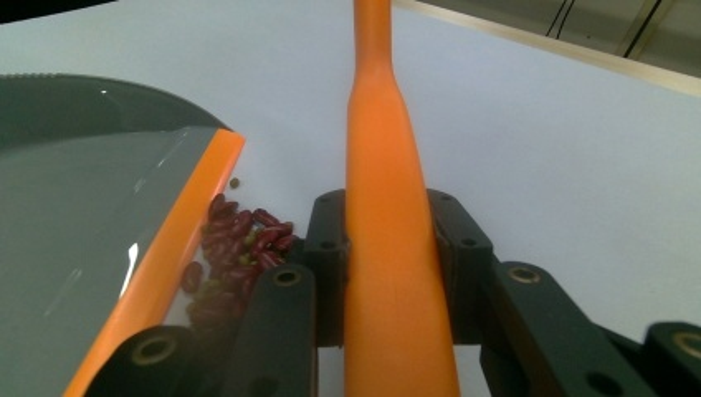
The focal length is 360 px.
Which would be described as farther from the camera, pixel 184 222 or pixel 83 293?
pixel 184 222

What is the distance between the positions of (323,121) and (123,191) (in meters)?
0.124

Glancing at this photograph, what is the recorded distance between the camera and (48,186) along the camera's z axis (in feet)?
0.626

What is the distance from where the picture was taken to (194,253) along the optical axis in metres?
0.164

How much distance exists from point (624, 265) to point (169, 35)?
0.385 meters

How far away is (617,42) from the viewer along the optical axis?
1.138m

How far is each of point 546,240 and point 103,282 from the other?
0.203 metres

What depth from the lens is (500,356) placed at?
6.5 cm

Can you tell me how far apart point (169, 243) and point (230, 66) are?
0.182m

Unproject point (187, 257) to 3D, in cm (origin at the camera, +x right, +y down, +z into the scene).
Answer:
(-7.3, 2.7, 16.1)

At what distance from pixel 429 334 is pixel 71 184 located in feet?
0.685

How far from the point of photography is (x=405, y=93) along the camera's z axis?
27.0 centimetres

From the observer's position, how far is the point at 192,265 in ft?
0.515

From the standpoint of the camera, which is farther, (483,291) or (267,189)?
(267,189)

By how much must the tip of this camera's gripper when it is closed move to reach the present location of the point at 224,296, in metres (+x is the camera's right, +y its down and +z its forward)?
(-0.060, 0.034, 0.033)

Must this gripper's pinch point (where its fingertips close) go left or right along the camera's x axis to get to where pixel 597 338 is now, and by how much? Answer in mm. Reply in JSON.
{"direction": "right", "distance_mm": 27}

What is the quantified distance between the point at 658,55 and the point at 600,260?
134.3 cm

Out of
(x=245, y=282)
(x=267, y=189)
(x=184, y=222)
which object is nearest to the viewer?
(x=245, y=282)

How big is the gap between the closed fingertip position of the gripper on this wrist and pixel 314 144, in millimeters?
121

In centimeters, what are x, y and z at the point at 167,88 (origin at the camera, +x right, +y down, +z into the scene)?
(-13.6, -8.1, 26.6)

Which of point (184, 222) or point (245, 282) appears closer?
point (245, 282)

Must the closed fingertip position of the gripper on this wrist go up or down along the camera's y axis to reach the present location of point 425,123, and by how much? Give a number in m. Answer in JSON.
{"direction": "up", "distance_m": 0.057}

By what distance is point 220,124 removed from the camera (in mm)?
232

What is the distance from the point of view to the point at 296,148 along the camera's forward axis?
0.723 feet

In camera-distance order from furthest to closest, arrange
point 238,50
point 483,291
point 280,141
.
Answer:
1. point 238,50
2. point 280,141
3. point 483,291

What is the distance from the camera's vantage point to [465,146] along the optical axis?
226mm

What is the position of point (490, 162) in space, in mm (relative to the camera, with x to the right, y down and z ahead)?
(84, -21, 216)
